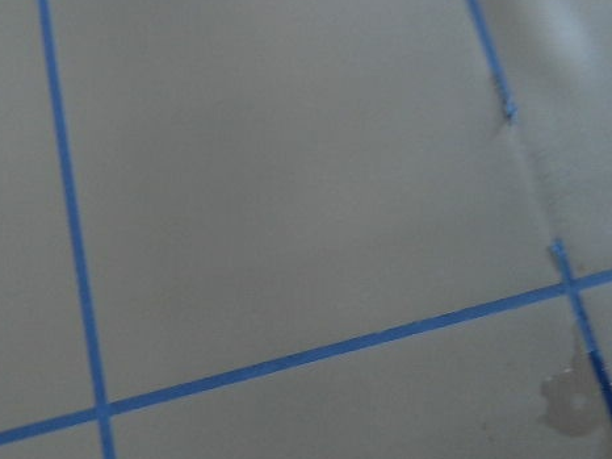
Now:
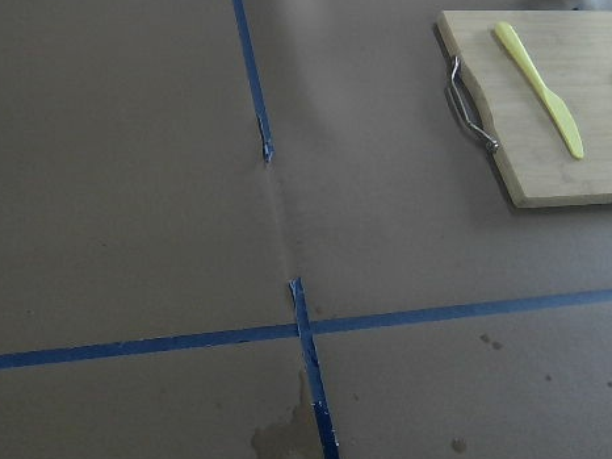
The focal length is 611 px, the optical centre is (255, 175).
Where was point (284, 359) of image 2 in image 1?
[557, 317]
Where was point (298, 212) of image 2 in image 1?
[548, 172]
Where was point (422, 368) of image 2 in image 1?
out of view
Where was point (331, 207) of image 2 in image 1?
[579, 162]
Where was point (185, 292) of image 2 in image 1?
[461, 267]
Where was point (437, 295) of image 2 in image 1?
out of view
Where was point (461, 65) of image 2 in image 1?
out of view
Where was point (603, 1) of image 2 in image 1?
out of view
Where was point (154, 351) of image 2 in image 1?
[446, 323]
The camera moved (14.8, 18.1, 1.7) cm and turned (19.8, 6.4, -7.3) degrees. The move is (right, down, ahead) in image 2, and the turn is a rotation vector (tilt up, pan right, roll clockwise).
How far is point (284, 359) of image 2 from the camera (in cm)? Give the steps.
Match in image 1: (557, 317)
Lens distortion: small
Without the rotation = (557, 317) rotated by (-19.8, -6.4, 7.3) degrees = (481, 595)
Parallax in y = 595 - 359 = 236 px
Pixels from centre = 595 - 175 = 420 px
Depth = (focal length · move down - pixels from centre · move ahead) / parallax = (611 · 18.1 - 420 · 1.7) / 236 = (11059.1 - 714) / 236 = 10345.1 / 236 = 43.8 cm
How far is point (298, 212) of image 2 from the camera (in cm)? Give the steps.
Match in image 1: (548, 172)
Lens distortion: small
Without the rotation = (548, 172) rotated by (-19.8, -6.4, 7.3) degrees = (469, 421)
Parallax in y = 421 - 212 = 209 px
Pixels from centre = 421 - 175 = 246 px
Depth = (focal length · move down - pixels from centre · move ahead) / parallax = (611 · 18.1 - 246 · 1.7) / 209 = (11059.1 - 418.2) / 209 = 10640.9 / 209 = 50.9 cm
